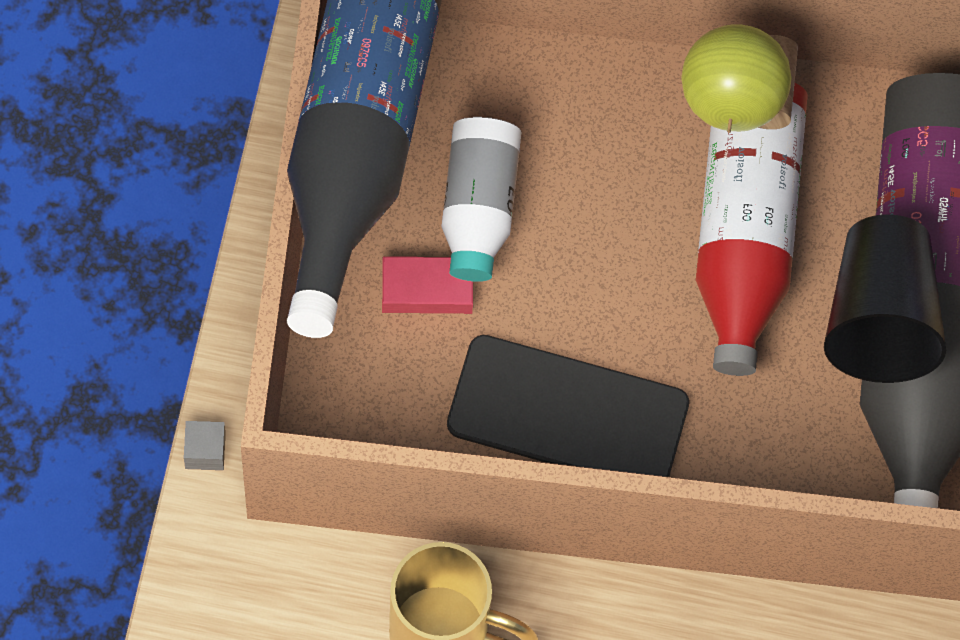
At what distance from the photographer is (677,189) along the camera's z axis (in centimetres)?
293.8

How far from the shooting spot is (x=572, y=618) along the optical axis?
111.71 inches

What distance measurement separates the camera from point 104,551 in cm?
381.2

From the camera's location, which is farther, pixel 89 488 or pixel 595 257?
pixel 89 488

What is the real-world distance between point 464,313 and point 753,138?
23.7cm

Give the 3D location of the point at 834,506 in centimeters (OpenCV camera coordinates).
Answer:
(23.1, 12.2, 269.1)

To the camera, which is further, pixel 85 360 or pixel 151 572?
pixel 85 360

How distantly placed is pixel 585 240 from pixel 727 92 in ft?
0.62

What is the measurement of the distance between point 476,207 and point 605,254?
0.11m

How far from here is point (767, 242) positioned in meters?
2.86

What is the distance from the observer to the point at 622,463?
286.3 cm

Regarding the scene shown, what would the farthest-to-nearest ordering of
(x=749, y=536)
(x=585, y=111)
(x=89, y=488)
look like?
(x=89, y=488) → (x=585, y=111) → (x=749, y=536)

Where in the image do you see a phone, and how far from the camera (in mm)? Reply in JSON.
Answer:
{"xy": [565, 410], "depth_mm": 2874}

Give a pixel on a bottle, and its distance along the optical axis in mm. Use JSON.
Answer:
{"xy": [749, 232], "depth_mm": 2858}

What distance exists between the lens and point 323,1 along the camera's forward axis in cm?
283.7

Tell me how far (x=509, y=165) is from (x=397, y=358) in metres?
0.16

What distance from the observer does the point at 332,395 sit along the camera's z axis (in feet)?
9.45

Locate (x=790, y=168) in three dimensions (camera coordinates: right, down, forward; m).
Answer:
(0.217, -0.106, 2.886)

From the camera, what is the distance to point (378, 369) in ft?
9.48
